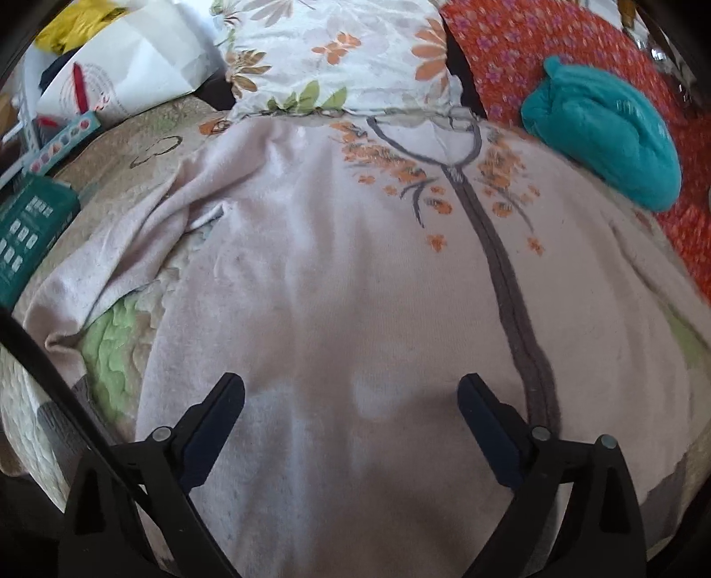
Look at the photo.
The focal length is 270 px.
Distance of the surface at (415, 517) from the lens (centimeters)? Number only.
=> 8.3
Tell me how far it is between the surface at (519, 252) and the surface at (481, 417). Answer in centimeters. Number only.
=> 13.9
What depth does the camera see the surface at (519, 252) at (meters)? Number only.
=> 0.171
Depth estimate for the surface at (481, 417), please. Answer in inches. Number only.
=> 3.2
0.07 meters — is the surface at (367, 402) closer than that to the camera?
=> no
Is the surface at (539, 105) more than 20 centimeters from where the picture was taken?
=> yes
